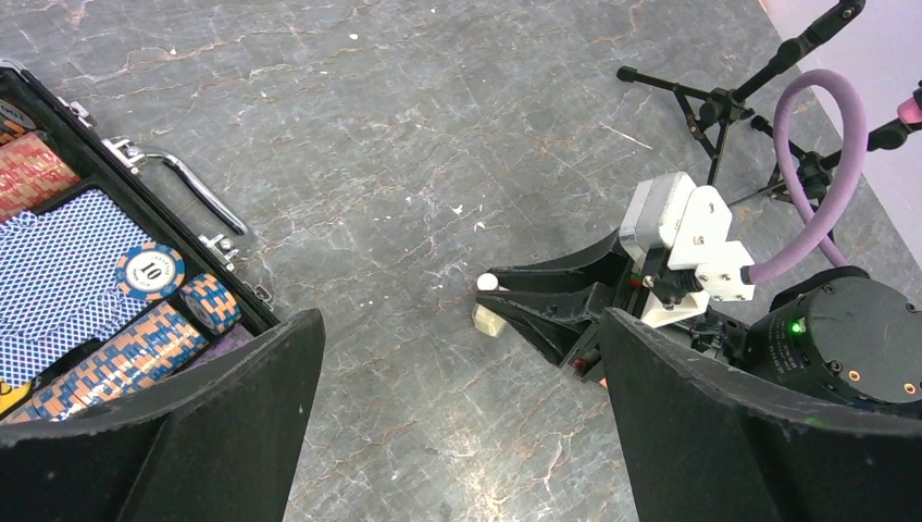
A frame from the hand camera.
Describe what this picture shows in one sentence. A view past two dark gripper jaws shows a grey marble-patterned floor with an open case of poker chips and playing cards on the left, and another robotic gripper with black fingers, a purple hose and black tripod legs on the right.
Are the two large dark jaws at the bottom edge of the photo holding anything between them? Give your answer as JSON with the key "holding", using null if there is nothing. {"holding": null}
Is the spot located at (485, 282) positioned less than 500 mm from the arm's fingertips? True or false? true
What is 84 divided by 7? 84 divided by 7 is 12.
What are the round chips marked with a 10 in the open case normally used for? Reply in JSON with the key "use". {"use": "betting in games such as poker"}
